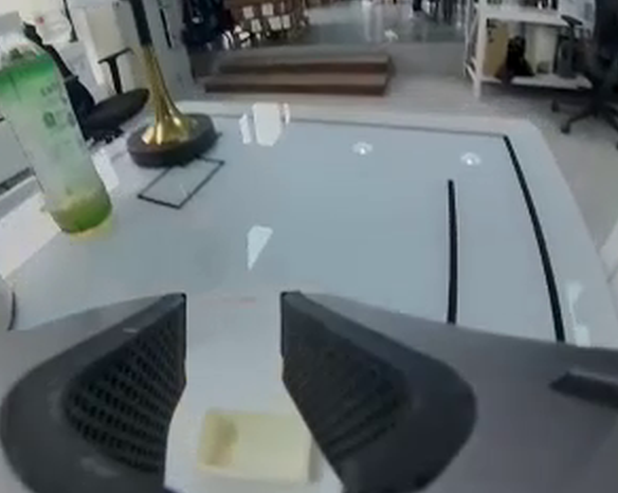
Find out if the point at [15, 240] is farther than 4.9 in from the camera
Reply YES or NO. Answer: YES
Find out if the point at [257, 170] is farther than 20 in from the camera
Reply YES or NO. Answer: NO
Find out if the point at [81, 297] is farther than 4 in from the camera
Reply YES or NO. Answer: YES
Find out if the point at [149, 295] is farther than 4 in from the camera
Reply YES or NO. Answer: YES
